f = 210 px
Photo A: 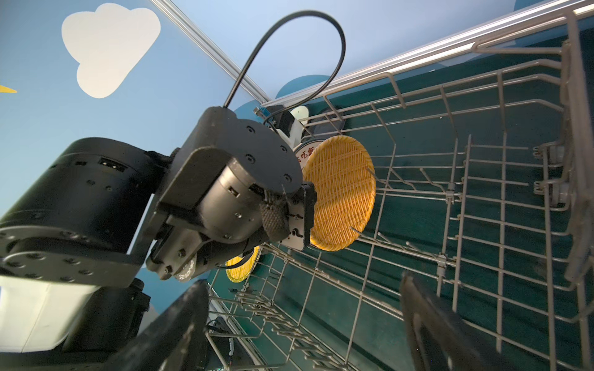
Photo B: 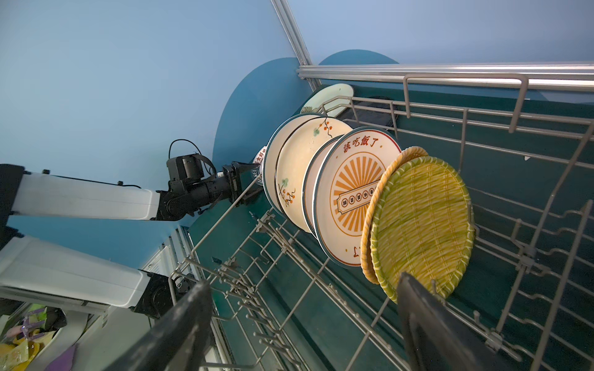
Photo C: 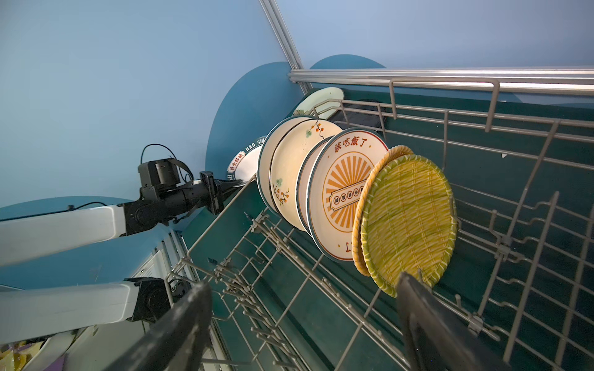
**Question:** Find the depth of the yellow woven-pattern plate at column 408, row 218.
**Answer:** 29.3 cm

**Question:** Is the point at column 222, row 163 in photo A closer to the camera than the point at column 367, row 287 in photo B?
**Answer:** yes

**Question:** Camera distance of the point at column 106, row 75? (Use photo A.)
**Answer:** 60.1 cm

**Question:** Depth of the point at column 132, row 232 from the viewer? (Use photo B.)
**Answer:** 64.0 cm

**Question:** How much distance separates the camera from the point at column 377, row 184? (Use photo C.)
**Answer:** 25.3 cm

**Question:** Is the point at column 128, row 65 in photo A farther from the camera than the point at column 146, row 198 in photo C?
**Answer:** yes

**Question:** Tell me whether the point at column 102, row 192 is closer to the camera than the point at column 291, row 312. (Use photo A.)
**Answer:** yes

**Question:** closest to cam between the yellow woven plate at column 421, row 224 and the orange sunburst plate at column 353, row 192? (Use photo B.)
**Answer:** the yellow woven plate

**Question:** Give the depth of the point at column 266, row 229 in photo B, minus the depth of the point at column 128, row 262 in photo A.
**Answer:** 31.5 cm

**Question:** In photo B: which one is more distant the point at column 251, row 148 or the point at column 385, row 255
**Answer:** the point at column 251, row 148

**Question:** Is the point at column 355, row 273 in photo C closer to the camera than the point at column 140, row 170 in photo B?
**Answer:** yes

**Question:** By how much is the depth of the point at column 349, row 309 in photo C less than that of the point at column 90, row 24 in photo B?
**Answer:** 12.2 cm

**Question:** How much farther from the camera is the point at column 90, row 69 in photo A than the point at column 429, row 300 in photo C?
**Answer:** 50.8 cm

